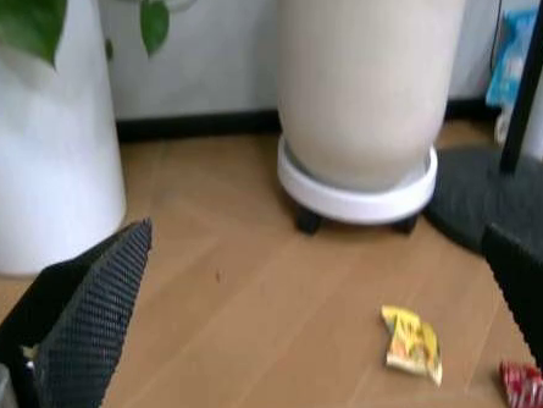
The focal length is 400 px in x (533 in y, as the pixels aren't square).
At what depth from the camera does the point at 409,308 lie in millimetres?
767

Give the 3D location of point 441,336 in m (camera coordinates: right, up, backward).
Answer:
(0.314, -0.184, -0.715)

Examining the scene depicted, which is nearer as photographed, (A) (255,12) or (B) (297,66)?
(B) (297,66)

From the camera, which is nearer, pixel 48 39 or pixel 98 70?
pixel 48 39

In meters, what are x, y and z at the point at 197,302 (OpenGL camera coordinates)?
(-0.150, -0.148, -0.784)

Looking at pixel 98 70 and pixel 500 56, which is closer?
pixel 98 70

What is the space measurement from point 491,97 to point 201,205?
92.1 cm

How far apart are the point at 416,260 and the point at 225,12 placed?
760 millimetres

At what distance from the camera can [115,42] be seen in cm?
117.2

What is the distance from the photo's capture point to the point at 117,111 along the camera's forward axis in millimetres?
1254

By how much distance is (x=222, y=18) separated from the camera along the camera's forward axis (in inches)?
46.60

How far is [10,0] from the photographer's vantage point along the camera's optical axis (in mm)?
586

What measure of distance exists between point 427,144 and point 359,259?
235 millimetres

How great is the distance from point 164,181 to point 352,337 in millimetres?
641

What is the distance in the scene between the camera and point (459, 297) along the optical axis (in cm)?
78.3

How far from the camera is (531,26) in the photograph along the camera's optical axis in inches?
47.31

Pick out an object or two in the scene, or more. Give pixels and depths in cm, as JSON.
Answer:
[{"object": "red wrapper", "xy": [527, 398], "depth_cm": 57.5}, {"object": "large white plant pot", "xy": [358, 53], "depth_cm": 72.1}, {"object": "yellow wrapper", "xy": [413, 342], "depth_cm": 68.2}]

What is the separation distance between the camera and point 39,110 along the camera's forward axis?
28.68 inches
